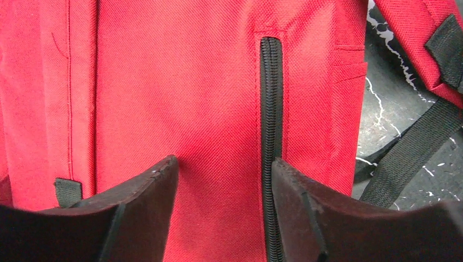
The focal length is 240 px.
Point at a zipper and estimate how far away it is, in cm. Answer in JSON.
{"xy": [271, 43], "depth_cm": 12.7}
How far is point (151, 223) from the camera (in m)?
0.099
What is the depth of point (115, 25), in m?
0.155
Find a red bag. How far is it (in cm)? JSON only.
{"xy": [217, 83], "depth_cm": 13.8}
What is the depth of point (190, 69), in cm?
14.2
